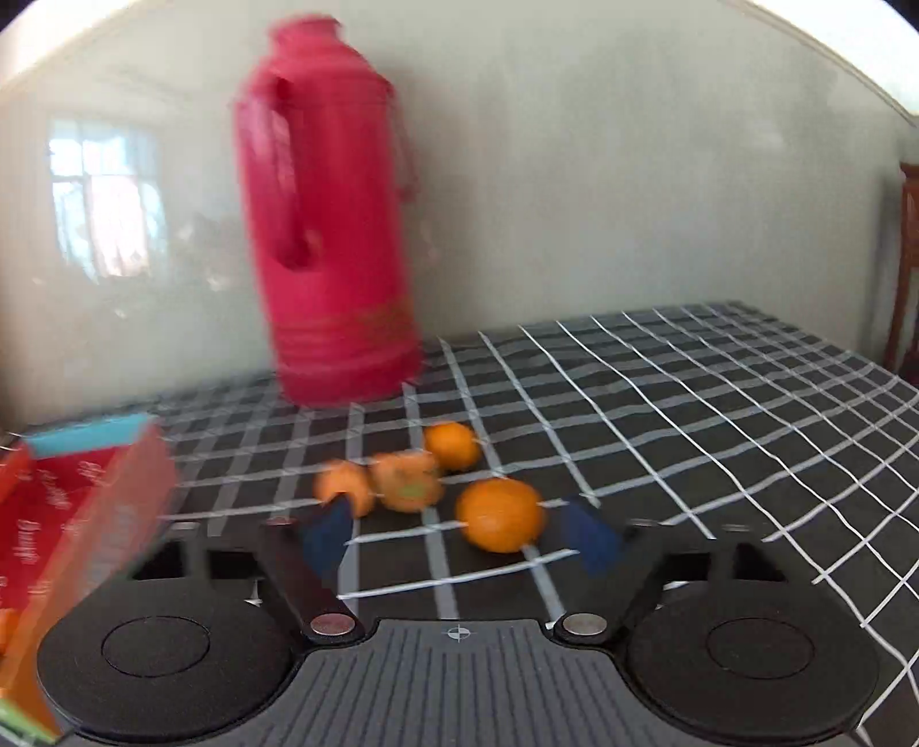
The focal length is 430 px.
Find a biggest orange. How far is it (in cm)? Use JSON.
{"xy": [500, 522], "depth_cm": 19.1}
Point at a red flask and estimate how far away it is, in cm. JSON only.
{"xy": [328, 219], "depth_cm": 30.1}
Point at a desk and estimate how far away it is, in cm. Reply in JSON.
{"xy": [718, 403], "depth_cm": 30.8}
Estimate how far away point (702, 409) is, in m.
0.303
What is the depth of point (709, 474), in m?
0.235
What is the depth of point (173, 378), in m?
0.463
